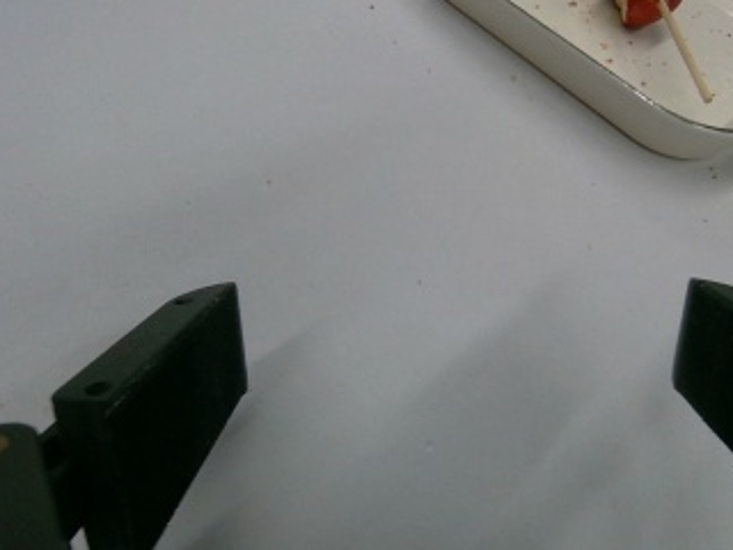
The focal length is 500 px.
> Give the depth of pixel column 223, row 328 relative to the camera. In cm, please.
9 cm.
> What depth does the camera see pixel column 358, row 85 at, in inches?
6 in.
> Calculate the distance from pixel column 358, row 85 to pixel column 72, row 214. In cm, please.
9 cm.
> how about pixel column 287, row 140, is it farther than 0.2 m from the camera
No.
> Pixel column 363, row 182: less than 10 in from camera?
Yes.
